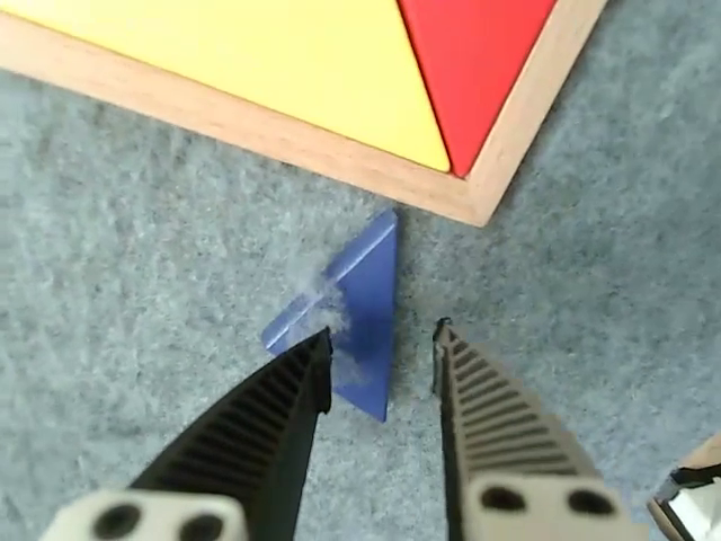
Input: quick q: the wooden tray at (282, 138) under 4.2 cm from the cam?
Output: Nope
